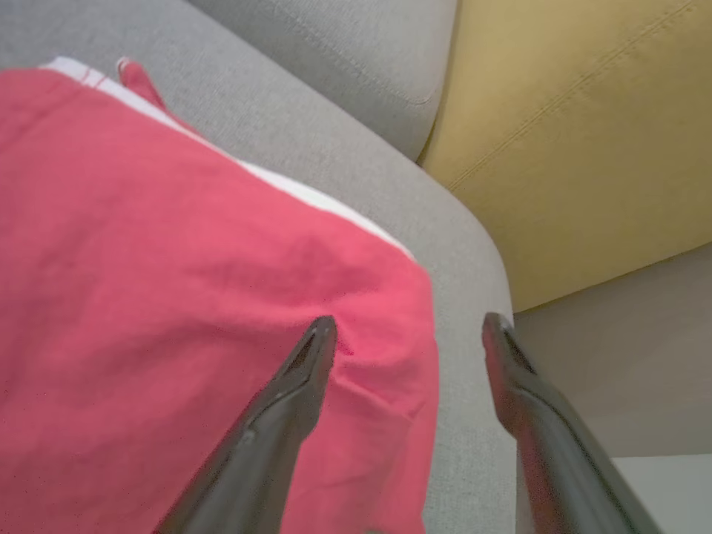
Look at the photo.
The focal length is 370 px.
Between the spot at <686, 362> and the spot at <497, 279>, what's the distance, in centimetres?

I get 26.9 cm.

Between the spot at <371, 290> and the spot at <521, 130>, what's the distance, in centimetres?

I get 31.3 cm.

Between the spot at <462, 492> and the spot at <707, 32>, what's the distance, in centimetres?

I get 37.9 cm.

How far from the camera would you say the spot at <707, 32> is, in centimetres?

24.8 cm.

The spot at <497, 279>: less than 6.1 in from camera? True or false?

false

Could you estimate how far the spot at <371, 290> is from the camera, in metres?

Estimated at 0.142 m.

